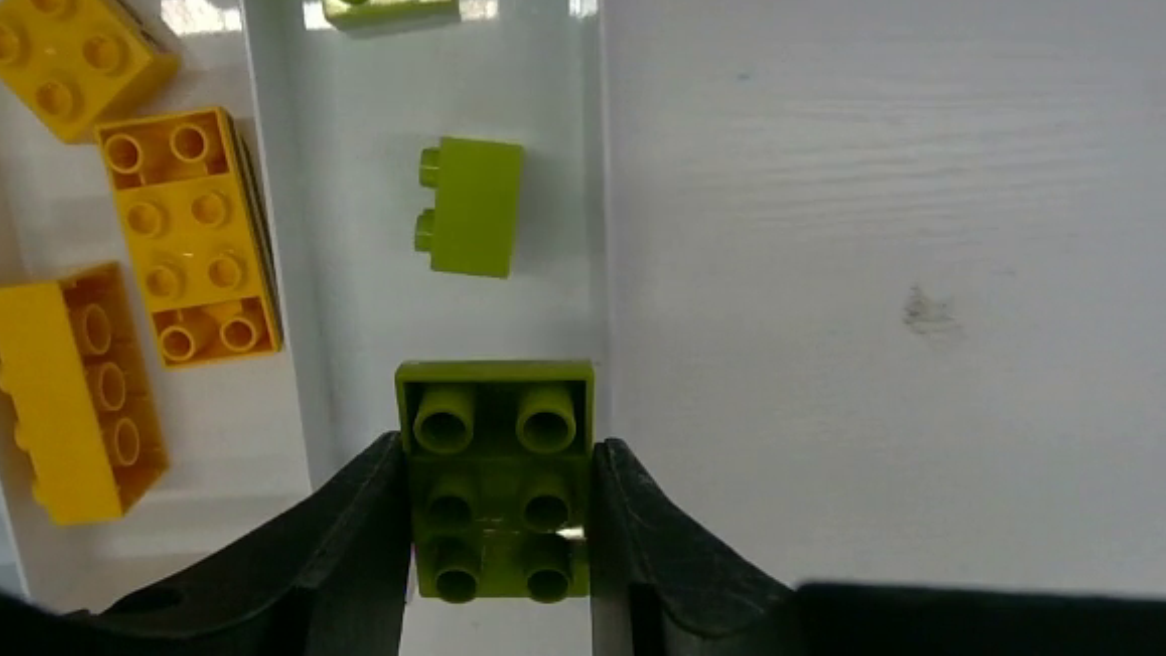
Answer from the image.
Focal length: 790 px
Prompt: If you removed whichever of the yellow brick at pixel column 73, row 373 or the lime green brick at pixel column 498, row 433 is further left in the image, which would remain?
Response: the lime green brick

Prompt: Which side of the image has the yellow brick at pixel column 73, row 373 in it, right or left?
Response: left

